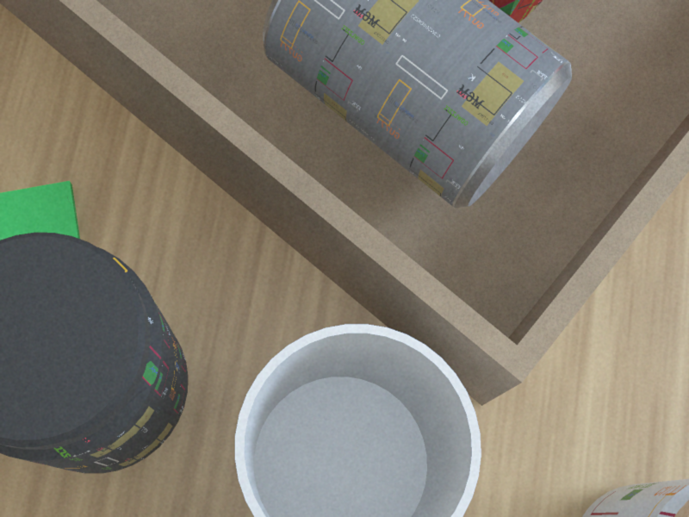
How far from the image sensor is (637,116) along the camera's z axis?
464mm

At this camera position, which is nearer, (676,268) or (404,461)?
(404,461)

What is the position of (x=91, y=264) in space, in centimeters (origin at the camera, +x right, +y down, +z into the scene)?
(-8.2, 0.2, 31.1)

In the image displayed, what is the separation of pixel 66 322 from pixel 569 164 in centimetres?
25.6

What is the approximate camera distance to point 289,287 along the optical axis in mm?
434

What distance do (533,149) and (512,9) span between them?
78 millimetres

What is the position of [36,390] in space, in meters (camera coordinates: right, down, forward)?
(-0.096, 0.041, 0.299)

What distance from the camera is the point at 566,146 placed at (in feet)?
1.502

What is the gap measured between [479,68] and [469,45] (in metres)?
0.010

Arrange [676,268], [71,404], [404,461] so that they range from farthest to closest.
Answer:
[676,268], [404,461], [71,404]

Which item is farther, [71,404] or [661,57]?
[661,57]

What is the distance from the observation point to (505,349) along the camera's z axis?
356 mm

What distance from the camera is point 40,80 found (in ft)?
1.488

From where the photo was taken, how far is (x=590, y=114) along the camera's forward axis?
0.463m

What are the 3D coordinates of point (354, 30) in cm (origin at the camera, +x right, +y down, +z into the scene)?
(0.4, -8.7, 36.5)

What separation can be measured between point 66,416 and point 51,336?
0.086 feet

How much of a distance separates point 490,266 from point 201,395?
0.143m

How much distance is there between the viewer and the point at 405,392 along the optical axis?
39.6 centimetres

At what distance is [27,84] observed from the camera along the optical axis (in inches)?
17.82

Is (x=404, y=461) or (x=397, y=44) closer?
(x=397, y=44)

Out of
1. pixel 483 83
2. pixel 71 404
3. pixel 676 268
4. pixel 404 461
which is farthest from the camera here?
pixel 676 268

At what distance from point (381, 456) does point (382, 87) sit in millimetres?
158

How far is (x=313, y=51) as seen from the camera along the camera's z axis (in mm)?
375
